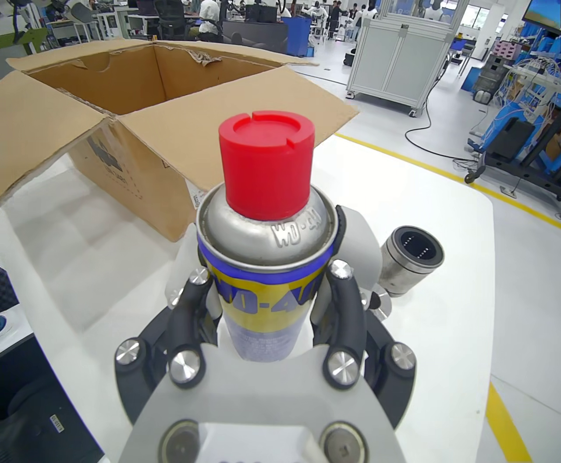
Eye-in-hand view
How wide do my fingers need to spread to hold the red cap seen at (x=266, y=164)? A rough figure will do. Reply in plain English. Around 30 millimetres, I'd say.
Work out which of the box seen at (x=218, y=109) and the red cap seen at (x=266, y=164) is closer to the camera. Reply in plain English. The red cap is closer to the camera.
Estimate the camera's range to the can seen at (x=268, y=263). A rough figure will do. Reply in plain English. Approximately 77 millimetres.
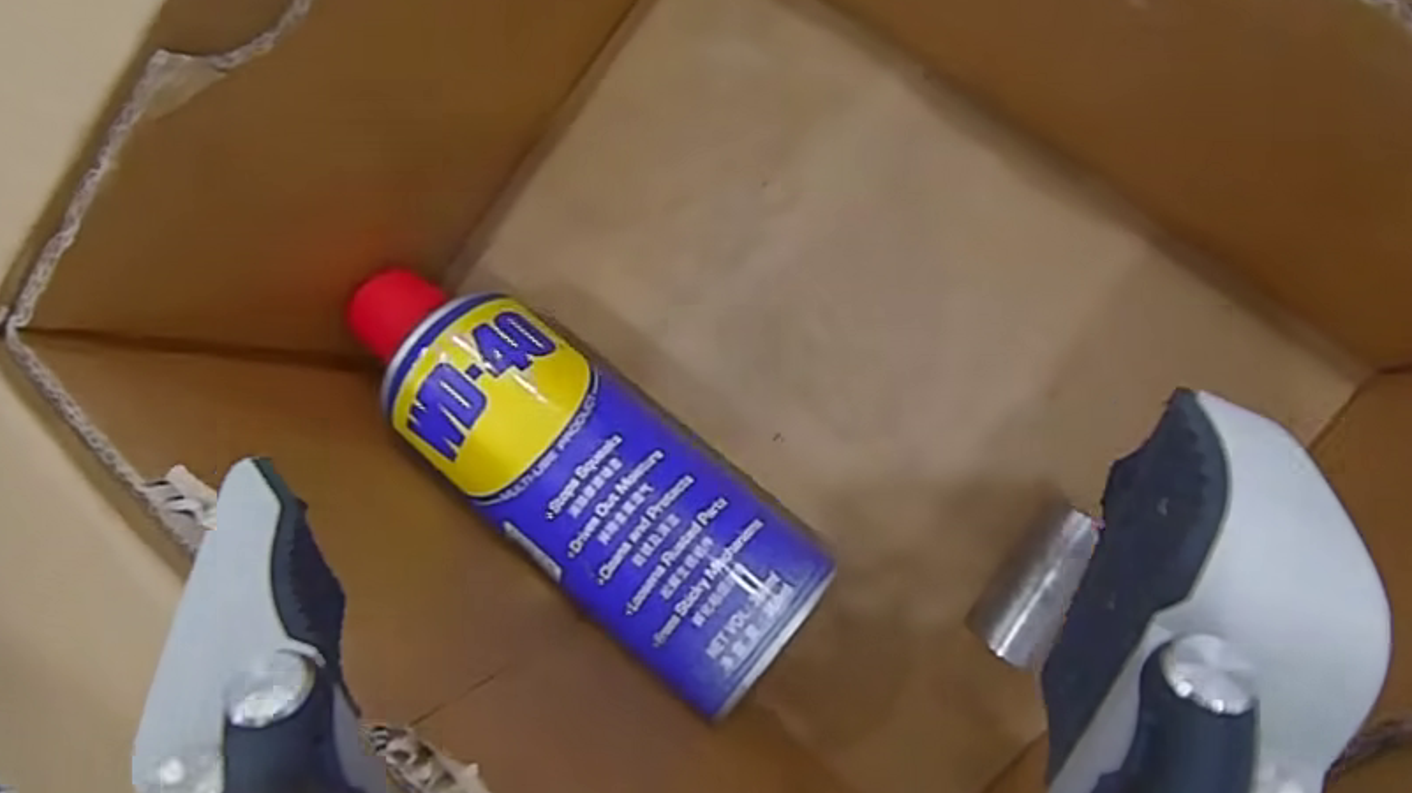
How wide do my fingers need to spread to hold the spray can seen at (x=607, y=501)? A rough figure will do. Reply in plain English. Around 62 millimetres, I'd say.
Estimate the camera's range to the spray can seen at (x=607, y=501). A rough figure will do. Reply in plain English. Approximately 257 millimetres.
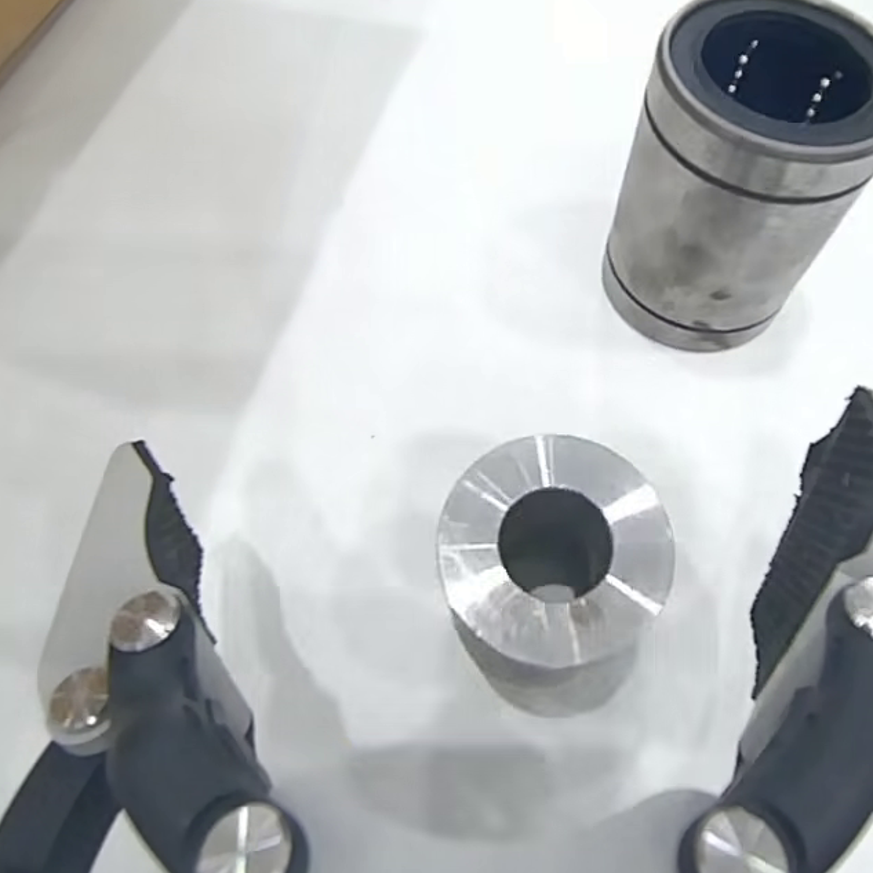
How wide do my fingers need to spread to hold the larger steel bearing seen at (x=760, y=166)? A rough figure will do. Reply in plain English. Around 48 millimetres, I'd say.
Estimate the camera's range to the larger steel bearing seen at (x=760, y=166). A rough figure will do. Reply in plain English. Approximately 120 millimetres.
